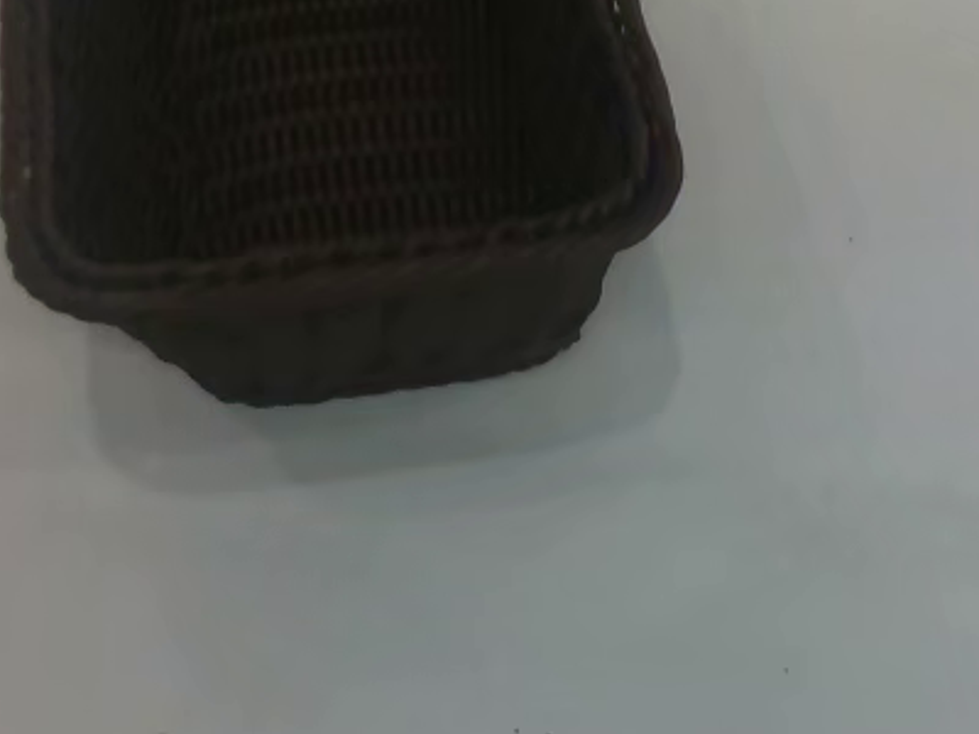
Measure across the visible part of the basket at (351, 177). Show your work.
Physical size ≈ 20.1 cm
Edges: (1, 174), (681, 174)
Size in the image = 681 − 1 = 680 px
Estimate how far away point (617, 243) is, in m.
0.450
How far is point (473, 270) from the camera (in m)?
0.429
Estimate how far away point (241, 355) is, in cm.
47.2
